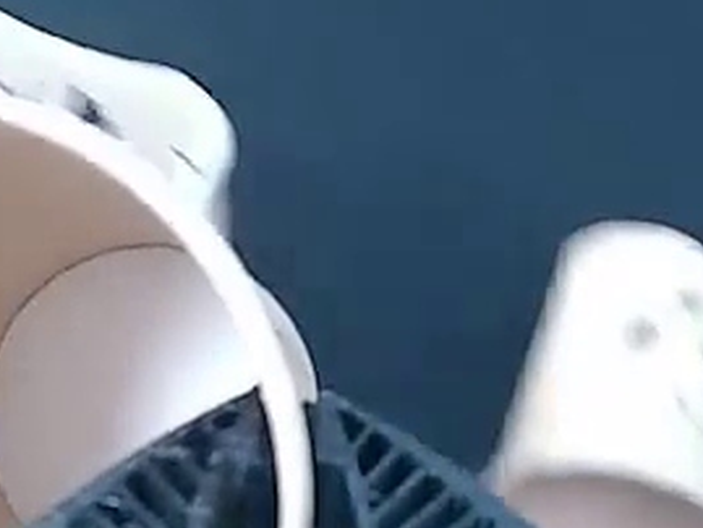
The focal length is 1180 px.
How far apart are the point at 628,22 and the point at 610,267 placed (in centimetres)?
12.4

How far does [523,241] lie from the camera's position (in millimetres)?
408

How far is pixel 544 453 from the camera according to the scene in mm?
328

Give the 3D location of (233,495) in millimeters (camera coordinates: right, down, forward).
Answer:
(-11, 22, 115)

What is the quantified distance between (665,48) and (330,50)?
0.408 feet

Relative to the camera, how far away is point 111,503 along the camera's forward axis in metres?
0.109

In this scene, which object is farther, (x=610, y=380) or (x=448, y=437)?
(x=448, y=437)

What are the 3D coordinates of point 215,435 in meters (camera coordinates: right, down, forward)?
(-0.014, 0.017, 0.120)

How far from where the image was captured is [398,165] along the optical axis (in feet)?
1.375

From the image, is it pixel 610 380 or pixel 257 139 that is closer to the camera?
pixel 610 380

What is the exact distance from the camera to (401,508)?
0.114m

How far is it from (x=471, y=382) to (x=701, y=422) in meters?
0.085

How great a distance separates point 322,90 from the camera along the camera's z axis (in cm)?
43.1

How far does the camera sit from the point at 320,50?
0.437m

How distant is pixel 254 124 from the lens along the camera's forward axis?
425 mm

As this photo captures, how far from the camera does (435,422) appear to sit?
38.4 centimetres

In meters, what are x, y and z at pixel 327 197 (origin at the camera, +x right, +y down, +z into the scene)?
(-0.008, -0.023, 0.414)

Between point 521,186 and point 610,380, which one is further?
point 521,186

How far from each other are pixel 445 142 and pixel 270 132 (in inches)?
2.48

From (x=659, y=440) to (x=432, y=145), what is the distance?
14.8 centimetres

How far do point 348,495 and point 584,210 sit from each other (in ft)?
1.021
